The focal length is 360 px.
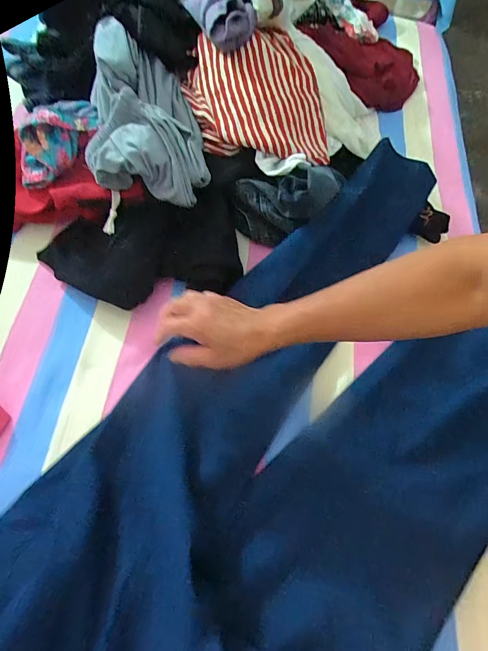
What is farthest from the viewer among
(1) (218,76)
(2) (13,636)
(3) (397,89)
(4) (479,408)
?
(3) (397,89)

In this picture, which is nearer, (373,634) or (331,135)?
(373,634)

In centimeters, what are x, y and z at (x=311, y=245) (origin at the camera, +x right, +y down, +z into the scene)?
(9.7, -11.5, 51.5)

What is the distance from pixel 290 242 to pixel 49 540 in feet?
1.51

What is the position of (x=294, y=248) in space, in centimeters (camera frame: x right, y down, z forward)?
(7.1, -10.9, 50.8)

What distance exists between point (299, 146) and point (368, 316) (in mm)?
310

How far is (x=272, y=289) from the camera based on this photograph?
0.52 metres

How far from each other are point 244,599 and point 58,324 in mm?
424

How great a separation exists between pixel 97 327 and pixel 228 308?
0.23 meters

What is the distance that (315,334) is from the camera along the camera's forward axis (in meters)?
0.36

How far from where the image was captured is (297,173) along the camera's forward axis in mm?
481

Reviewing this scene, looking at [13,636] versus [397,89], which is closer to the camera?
[13,636]

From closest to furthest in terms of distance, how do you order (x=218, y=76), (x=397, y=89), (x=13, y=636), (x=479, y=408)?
(x=13, y=636) → (x=479, y=408) → (x=218, y=76) → (x=397, y=89)

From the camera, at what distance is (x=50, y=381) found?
50.2 cm

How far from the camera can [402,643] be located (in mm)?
355

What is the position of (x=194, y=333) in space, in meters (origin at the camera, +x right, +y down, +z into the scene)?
(-0.051, 0.009, 0.369)

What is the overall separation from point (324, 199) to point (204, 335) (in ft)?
0.91

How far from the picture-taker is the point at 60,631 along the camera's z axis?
13.63 inches

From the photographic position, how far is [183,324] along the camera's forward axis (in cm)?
37.2

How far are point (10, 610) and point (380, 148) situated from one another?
75.7cm

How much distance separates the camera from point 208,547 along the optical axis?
387 mm

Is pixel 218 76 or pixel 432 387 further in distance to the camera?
pixel 218 76

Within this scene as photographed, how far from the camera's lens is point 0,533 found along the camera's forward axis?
39.3 centimetres
